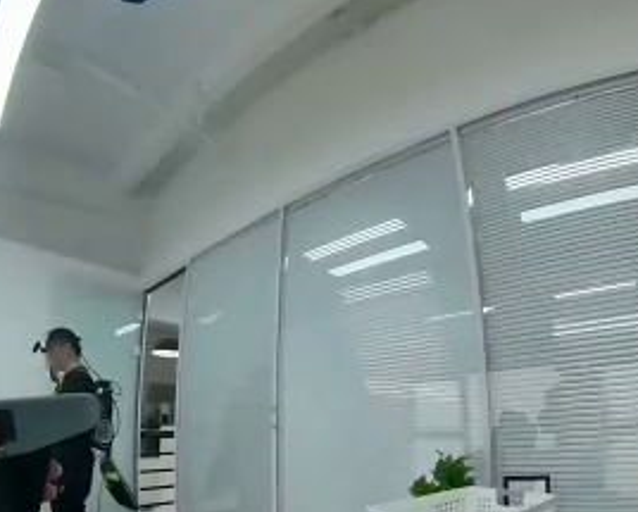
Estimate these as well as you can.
What is the distance between the camera and the point at [598, 301] (centimeters)? Leave out the unit.
98.1
If you stretched a string from the point at [110, 272] straight to the point at [577, 360], how long would it be (centimeters)? Leave out the unit.
379.3
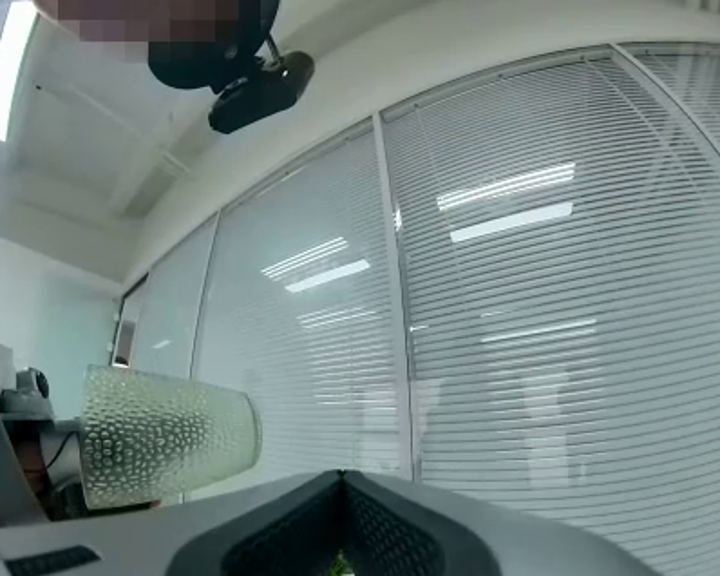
What is the distance between the camera and the point at [301, 145] (centimeters)? Leave out the unit.
143.5
If you stretched a string from the point at [415, 267] straight to the point at [415, 133], how long would it be (centimeters)? Leave out the unit.
60.5
